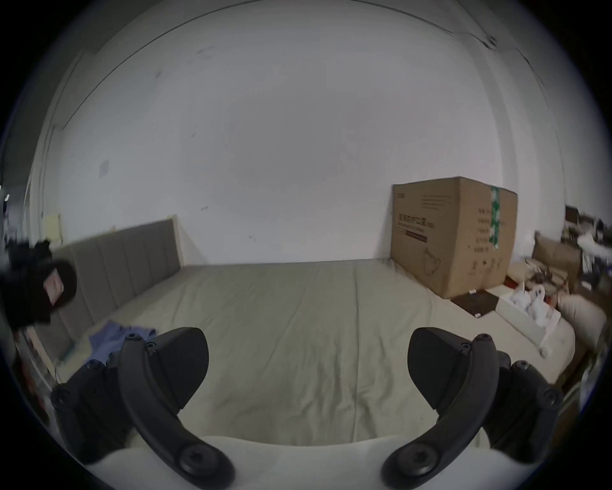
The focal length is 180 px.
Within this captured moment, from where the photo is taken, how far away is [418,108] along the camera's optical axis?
88.3 centimetres

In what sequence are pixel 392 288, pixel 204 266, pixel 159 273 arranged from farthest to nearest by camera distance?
pixel 204 266 > pixel 159 273 > pixel 392 288

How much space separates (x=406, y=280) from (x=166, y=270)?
140.6cm

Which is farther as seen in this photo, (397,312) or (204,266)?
(204,266)

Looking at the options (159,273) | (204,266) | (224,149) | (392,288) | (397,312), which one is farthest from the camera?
(204,266)

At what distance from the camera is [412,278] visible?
815 millimetres

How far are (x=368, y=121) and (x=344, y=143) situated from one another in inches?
9.48

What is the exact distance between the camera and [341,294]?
720mm

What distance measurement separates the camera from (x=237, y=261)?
1.18 m

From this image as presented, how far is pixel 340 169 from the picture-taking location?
1.05 m

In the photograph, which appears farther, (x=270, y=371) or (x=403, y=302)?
(x=403, y=302)

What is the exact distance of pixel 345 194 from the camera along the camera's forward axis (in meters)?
1.08

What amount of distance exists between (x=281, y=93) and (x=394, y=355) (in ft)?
4.72

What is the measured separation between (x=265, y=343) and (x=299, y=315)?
16.5 centimetres

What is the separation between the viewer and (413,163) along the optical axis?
3.313 ft

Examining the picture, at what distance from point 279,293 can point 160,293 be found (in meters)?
0.64

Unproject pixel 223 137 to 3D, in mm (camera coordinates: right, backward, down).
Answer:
(-545, -985, -709)

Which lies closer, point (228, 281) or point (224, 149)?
point (228, 281)

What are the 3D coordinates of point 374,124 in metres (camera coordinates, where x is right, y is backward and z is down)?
(0.449, -0.957, -0.787)

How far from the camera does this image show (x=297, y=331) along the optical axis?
51.3 cm

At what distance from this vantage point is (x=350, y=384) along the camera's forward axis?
31.3cm

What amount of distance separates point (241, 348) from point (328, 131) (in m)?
1.18

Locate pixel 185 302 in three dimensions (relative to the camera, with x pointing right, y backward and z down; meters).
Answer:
(-0.518, -0.649, 0.249)
